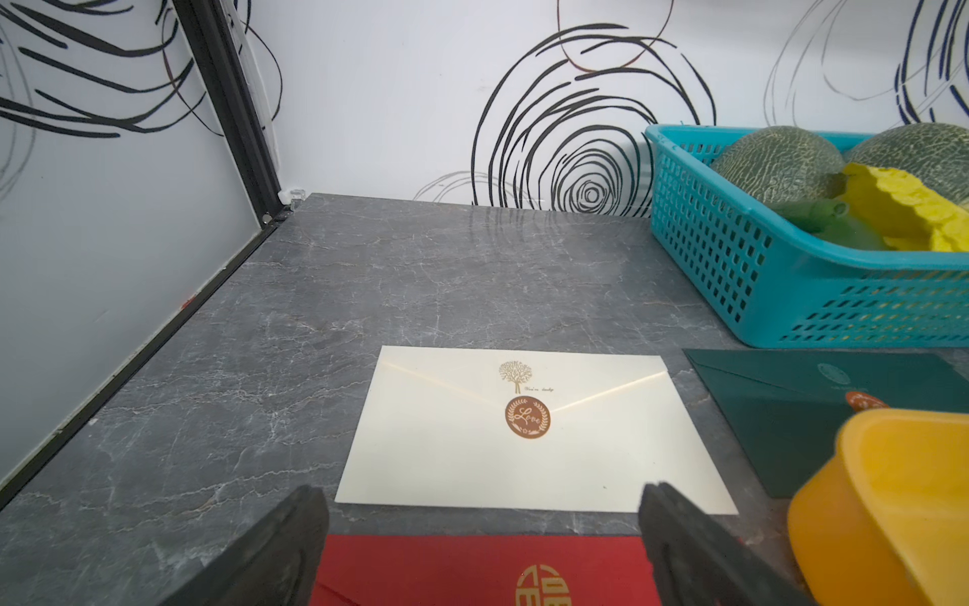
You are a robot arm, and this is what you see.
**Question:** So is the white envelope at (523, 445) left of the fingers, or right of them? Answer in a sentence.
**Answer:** Aligning the TCP with the white envelope at (523, 445) requires a shift to the right.

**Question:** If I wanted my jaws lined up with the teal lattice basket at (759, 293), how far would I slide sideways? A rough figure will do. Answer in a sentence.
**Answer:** The lateral offset of the teal lattice basket at (759, 293) from the gripper fingertips is 208 mm to the right.

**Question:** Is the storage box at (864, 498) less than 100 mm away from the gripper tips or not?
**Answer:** no

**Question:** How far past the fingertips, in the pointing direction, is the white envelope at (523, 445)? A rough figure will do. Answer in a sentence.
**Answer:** The fingertips would draw level with the white envelope at (523, 445) after a forward move of 88 mm.

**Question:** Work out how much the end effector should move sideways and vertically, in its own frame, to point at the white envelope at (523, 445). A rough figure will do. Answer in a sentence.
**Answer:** To line the gripper up with the white envelope at (523, 445) in its own frame, it should move 26 mm to the right and 79 mm down.

